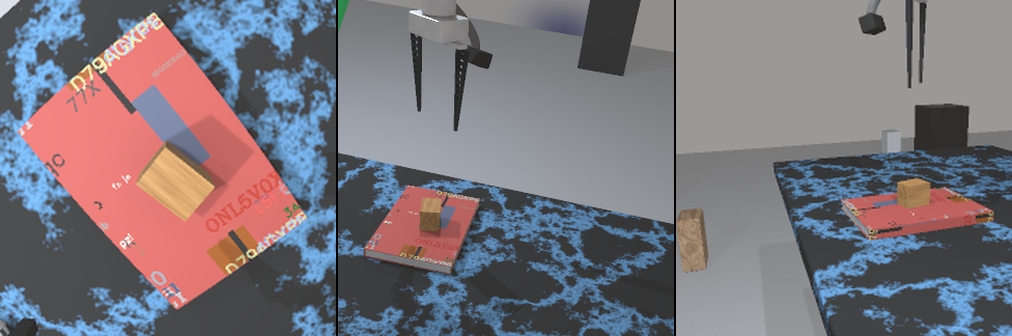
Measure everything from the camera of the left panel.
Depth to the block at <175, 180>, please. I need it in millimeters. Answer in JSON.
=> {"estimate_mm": 238}
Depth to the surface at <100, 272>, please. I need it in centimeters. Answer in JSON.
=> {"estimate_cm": 31.1}
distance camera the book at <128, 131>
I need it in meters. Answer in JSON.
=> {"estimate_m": 0.268}
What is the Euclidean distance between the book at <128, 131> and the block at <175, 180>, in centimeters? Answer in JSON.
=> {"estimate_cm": 5.8}
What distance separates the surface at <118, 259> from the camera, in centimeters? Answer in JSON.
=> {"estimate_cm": 30.8}
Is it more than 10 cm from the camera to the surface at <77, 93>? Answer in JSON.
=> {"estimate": true}
